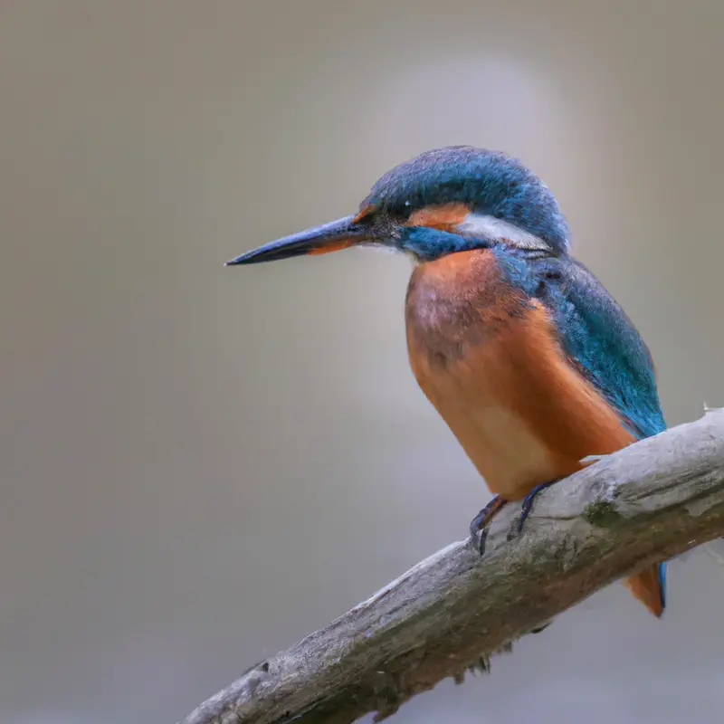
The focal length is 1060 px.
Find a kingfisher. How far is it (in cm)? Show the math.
Pixel: (505, 327)
Endpoints: (400, 164), (664, 605)
Span in the image = sqrt((664 - 400)**2 + (605 - 164)**2) = 514 px
Physical span ~ 13.2 cm
Depth = focal length * physical span / span in the image = 1060 * 13.2 / 514 = 27.2 cm
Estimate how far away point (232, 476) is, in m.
0.38
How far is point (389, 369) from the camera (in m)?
0.36
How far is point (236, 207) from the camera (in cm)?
38.6
